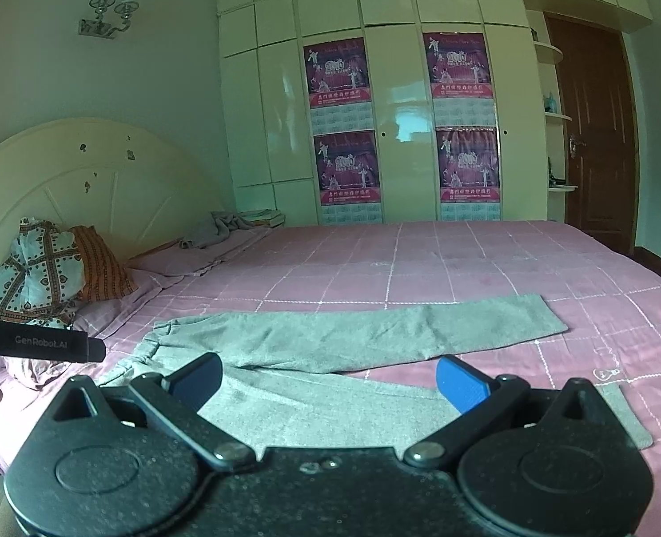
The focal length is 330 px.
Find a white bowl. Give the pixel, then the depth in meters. I can't spot any white bowl.
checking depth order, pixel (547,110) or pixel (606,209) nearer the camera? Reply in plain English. In this photo, of pixel (547,110) and pixel (606,209), the one closer to the camera is pixel (547,110).
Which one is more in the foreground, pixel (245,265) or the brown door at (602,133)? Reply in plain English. Between pixel (245,265) and the brown door at (602,133), the lens is nearest to pixel (245,265).
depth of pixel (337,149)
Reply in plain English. The depth at pixel (337,149) is 1.91 metres.
